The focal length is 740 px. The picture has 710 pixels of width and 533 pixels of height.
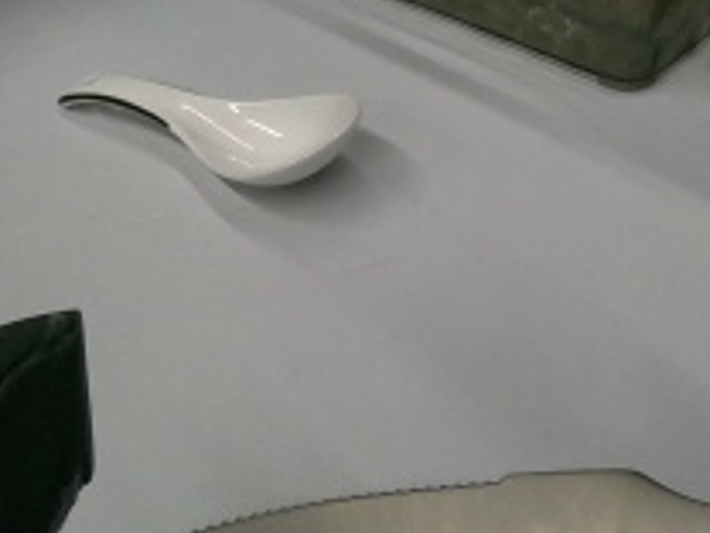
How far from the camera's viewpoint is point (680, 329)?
16.9 cm

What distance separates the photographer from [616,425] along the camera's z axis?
0.509 ft

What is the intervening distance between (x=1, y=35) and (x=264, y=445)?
0.26m

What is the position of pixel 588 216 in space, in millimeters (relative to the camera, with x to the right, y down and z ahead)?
(63, -13, 199)

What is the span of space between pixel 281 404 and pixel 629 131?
132 millimetres

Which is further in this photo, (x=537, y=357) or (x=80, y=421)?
(x=537, y=357)

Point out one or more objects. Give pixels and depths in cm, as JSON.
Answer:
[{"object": "spoon", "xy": [226, 124], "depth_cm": 23.4}, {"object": "knife", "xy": [517, 524], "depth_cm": 14.3}]

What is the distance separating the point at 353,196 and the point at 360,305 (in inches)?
1.67

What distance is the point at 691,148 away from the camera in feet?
0.69

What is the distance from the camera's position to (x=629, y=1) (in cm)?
21.4

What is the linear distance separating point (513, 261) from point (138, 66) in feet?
0.59

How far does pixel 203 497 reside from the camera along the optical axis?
15.9 cm

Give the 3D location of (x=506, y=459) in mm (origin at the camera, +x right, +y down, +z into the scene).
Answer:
(32, 40, 154)

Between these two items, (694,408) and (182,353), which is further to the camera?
(182,353)

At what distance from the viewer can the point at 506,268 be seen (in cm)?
19.1

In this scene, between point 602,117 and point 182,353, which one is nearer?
point 182,353

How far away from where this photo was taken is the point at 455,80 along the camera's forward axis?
25.2 cm

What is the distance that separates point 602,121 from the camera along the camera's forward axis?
22.5cm
